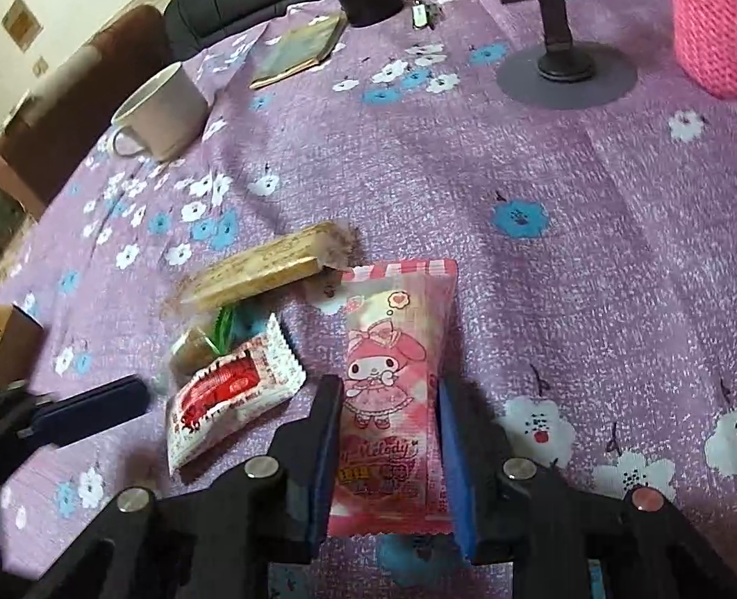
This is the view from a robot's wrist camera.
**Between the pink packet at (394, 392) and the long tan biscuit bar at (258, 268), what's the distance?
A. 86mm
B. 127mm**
A

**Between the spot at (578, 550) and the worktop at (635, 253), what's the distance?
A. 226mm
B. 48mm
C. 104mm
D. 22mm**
C

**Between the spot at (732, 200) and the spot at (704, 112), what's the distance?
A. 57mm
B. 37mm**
A

